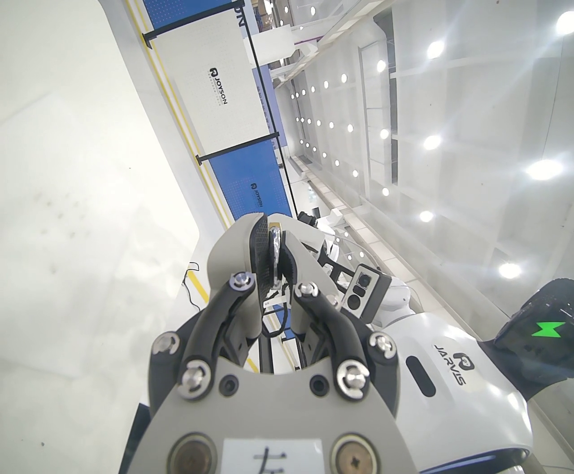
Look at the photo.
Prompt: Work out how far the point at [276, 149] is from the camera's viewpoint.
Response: 3.38 m

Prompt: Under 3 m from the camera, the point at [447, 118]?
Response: no

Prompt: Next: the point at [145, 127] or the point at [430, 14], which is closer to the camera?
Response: the point at [145, 127]

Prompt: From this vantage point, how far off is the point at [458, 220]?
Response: 6.33 m

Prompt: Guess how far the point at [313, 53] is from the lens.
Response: 9.37 m

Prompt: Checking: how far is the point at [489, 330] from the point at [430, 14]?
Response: 9.52 m

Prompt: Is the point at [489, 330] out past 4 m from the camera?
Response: yes

